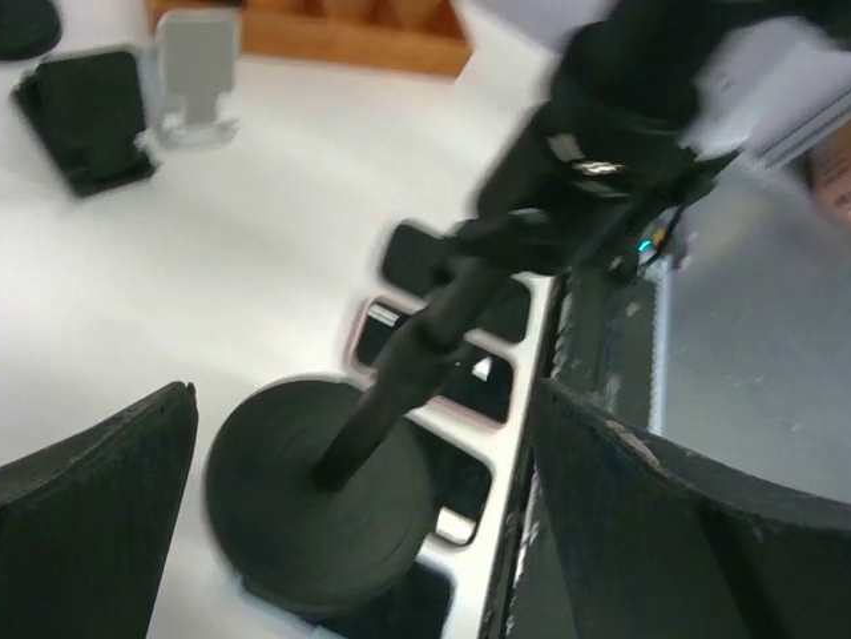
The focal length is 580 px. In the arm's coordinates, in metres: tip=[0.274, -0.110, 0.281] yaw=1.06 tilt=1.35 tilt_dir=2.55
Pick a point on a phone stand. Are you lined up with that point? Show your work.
Phone stand: at (79, 99)
Going straight down, the gripper lands at: (230, 523)
Gap right in the image ~ -0.139 m
Gap up in the image ~ 0.268 m
Image right, in the arm's axes = (cos(yaw), sin(yaw)) = (cos(1.06), sin(1.06)) = (0.489, 0.872)
Image up, in the arm's axes = (-sin(yaw), cos(yaw)) = (-0.872, 0.489)
Move = gap right * image right + gap up * image up = -0.139 * (0.489, 0.872) + 0.268 * (-0.872, 0.489) = (-0.302, 0.010) m
Goal = tip + move = (0.274, -0.110) + (-0.302, 0.010) = (-0.028, -0.100) m
Length of the move = sqrt((-0.302)**2 + 0.010**2) = 0.302 m
Lined up (within 0.02 m)? 0.302 >= 0.02, so no
